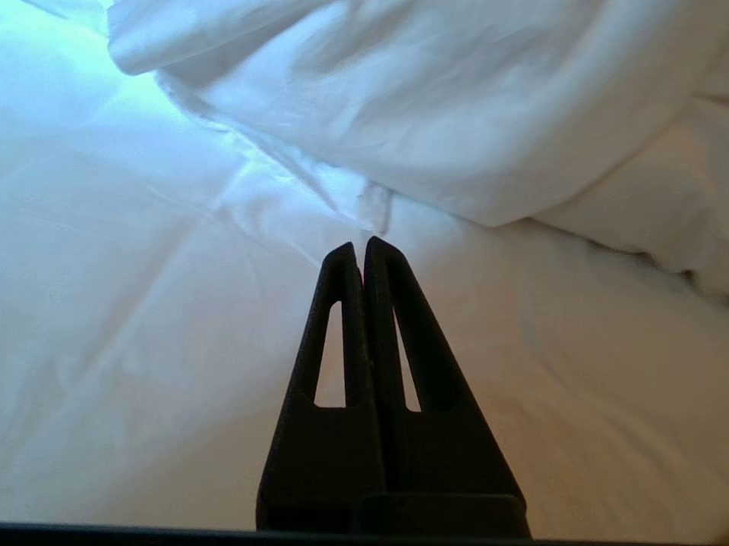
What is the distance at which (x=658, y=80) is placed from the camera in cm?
33.7

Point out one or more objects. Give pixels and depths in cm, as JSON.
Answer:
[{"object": "sheet", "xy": [58, 303], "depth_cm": 21.5}]

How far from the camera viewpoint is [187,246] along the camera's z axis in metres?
0.26

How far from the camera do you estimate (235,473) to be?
0.638ft

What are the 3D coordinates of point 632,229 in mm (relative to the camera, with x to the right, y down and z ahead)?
(186, -30, 361)

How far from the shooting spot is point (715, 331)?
388 millimetres

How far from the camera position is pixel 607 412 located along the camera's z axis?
11.93 inches

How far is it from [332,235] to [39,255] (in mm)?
159

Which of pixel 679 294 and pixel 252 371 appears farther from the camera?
pixel 679 294

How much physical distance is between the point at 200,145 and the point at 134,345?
5.59 inches

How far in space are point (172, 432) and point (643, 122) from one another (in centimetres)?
33.5

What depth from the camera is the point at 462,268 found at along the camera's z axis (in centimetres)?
32.8

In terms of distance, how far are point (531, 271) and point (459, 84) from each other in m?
0.14

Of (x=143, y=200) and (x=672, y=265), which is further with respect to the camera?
(x=672, y=265)

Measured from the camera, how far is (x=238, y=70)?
28.0 centimetres

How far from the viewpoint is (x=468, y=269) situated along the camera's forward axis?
0.33m

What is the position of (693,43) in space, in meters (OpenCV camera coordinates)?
(0.218, -0.153, 0.350)

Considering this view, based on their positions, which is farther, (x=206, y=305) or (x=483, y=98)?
(x=483, y=98)
